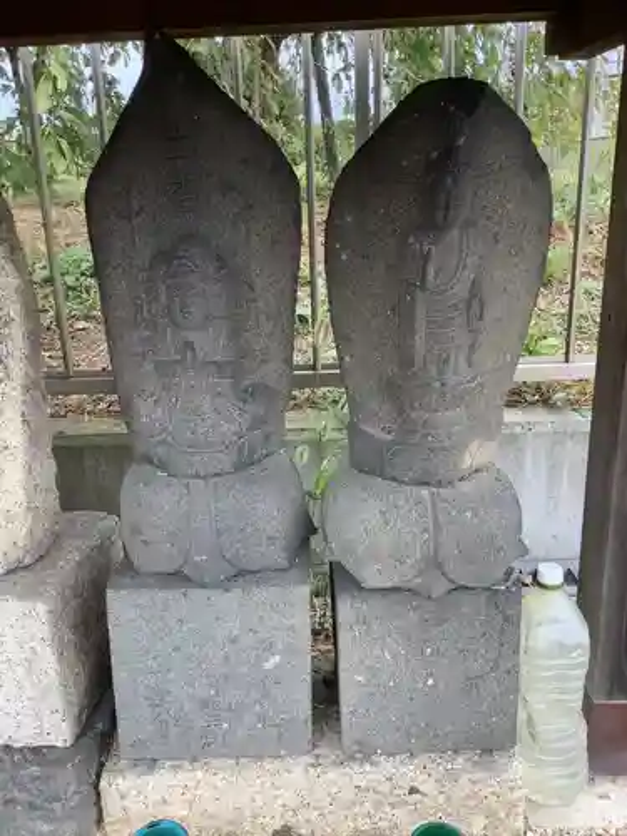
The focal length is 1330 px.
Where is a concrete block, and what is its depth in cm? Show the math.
Position in the image: (211, 664)
Edges: (112, 662), (310, 666)
Size in the image = sqrt((310 - 112)^2 + (666 - 662)^2) = 198 px
Actual size: about 25.2 cm
Distance from the camera = focal length * actual size / size in the image = 1330 * 25.2 / 198 = 169.3 cm
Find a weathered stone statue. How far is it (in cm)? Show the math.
Position in the image: (198, 323)
Edges: (173, 42), (218, 579)
Size in the image = sqrt((218 - 173)^2 + (579 - 42)^2) = 539 px
Actual size: about 65.4 cm
Distance from the camera = focal length * actual size / size in the image = 1330 * 65.4 / 539 = 161.4 cm
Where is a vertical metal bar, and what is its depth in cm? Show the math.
Position in the image: (311, 196)
Edges: (305, 35), (318, 370)
Size in the image = sqrt((318 - 305)^2 + (370 - 35)^2) = 335 px
Actual size: about 58.6 cm
Distance from the camera = focal length * actual size / size in the image = 1330 * 58.6 / 335 = 232.7 cm
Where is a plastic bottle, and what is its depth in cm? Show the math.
Position in the image: (552, 691)
Edges: (550, 564), (554, 805)
Size in the image = sqrt((554 - 550)^2 + (805 - 564)^2) = 241 px
Actual size: about 33.0 cm
Distance from the camera = focal length * actual size / size in the image = 1330 * 33.0 / 241 = 182.1 cm
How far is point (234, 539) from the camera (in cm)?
167.2
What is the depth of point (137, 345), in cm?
162.8
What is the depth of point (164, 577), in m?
1.689
